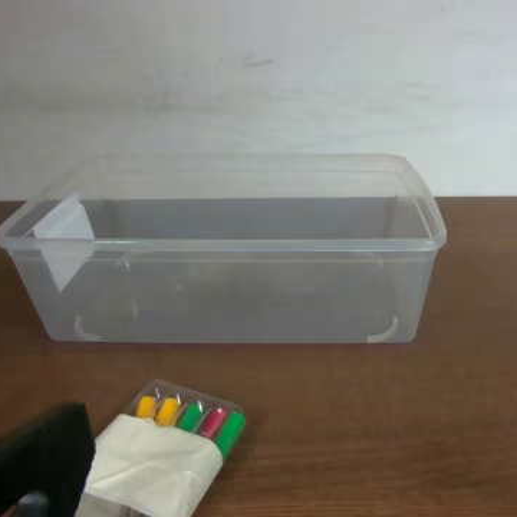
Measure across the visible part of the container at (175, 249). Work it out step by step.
Real size: about 29.4 cm
Opposite edges: (6, 249), (437, 249)
Apparent size = 437 - 6 = 431 px
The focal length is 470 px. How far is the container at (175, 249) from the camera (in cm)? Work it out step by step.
Distance from the camera = focal length * real size / apparent size = 470 * 29.4 / 431 = 32.1 cm
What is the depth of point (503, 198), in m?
0.628
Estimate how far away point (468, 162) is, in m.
0.614
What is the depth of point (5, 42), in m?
0.531
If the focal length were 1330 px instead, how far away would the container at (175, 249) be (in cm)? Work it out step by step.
Distance from the camera = focal length * real size / apparent size = 1330 * 29.4 / 431 = 90.7 cm
